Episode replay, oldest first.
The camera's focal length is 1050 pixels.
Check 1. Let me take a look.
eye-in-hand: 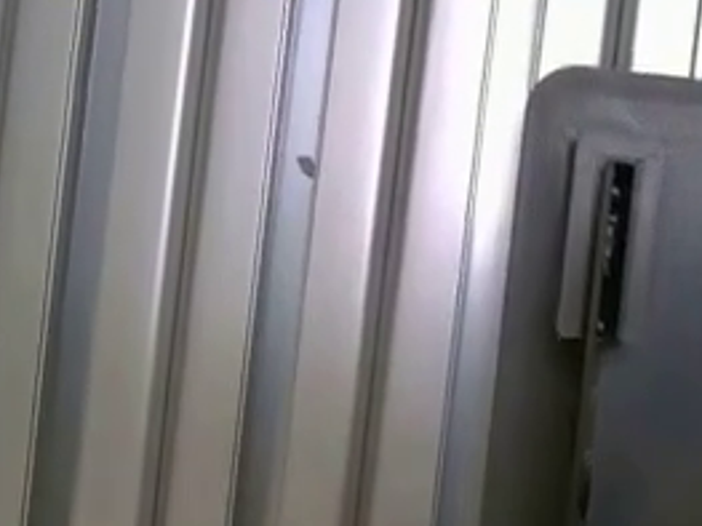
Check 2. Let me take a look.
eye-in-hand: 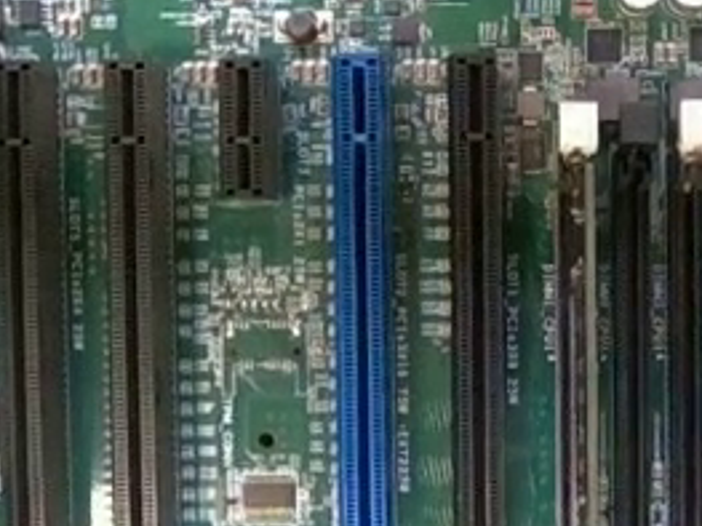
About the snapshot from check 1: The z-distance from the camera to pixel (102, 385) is 0.217 m.
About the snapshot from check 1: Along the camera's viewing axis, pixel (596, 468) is 0.194 m out.
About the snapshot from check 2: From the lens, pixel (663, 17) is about 0.188 m away.
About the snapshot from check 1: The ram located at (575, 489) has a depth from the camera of 0.188 m.
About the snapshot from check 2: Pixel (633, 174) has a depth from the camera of 0.184 m.
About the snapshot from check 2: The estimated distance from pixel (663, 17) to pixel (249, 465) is 0.113 m.
